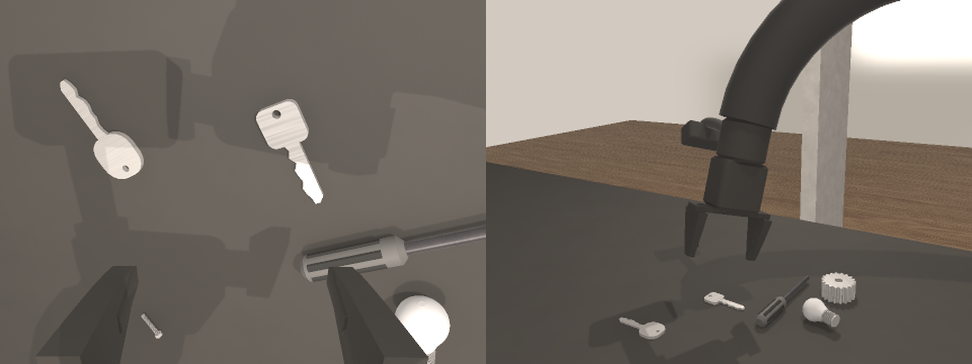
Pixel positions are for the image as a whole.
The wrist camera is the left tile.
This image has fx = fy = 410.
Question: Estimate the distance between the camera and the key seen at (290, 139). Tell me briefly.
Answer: The camera is 0.185 metres from the key seen at (290, 139).

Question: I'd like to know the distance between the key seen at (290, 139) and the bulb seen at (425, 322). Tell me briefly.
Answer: About 0.107 metres.

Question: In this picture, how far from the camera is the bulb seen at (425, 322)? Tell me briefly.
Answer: 0.196 metres.

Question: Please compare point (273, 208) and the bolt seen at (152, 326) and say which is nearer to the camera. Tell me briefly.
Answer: Pretty sure it's point (273, 208).

